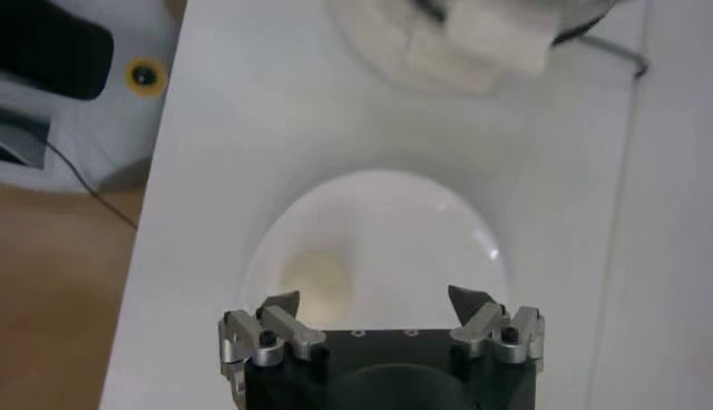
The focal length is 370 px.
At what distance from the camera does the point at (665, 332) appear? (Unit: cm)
approx. 53 cm
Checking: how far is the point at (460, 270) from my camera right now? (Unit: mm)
approx. 442 mm
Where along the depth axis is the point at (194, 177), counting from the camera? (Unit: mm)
approx. 384 mm
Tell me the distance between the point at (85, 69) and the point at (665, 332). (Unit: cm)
approx. 118 cm
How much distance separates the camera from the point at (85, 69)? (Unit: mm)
approx. 795 mm
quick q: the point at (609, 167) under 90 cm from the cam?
yep
